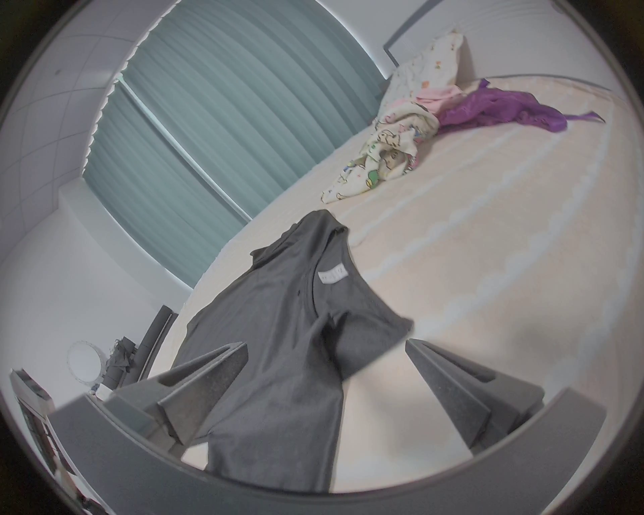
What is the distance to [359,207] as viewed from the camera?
11.13 inches

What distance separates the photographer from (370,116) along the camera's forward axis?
4.035 feet

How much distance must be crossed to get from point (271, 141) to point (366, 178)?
4.616 ft

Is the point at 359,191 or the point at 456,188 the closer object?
the point at 456,188

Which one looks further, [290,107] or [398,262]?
[290,107]

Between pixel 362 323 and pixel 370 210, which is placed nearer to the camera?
pixel 362 323

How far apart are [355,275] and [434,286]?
7.9cm

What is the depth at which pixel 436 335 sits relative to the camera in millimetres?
96

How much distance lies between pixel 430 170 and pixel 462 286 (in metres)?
0.20

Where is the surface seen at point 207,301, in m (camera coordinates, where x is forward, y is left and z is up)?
(0.553, 0.414, -0.159)

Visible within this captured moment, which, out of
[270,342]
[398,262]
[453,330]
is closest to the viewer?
[453,330]

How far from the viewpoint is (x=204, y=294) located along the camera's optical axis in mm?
687

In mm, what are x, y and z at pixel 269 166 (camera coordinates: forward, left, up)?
(1419, 466, 820)

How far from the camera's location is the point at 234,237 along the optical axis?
134.5 cm

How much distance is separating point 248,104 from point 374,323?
1751 mm

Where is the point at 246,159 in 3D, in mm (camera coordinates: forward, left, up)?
(1359, 676, 882)

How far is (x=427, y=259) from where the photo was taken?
5.47 inches

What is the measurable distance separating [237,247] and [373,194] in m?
0.81

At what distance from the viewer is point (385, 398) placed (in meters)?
0.09

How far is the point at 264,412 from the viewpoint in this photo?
0.411 ft

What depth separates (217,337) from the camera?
0.975 feet

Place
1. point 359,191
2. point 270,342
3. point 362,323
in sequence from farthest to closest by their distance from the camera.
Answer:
point 359,191, point 270,342, point 362,323

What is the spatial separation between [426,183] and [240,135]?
5.368 feet
